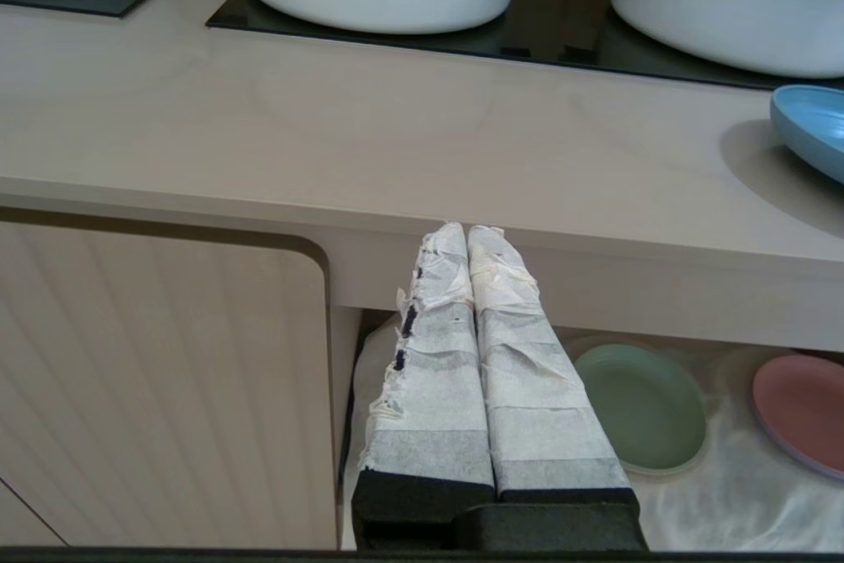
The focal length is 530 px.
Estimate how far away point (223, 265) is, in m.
0.38
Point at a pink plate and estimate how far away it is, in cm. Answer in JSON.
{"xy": [831, 416], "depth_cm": 77.9}
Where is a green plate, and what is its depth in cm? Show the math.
Position in the image: (640, 405)
Opposite edges: (621, 343), (677, 467)
Apparent size = √((677 − 621)² + (467 − 343)²) = 136 px
Physical size ≈ 18.9 cm
Distance from the camera = focal length × physical size / apparent size = 530 × 18.9 / 136 = 73.7 cm
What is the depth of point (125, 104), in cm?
41.8
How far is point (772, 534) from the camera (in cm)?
71.3
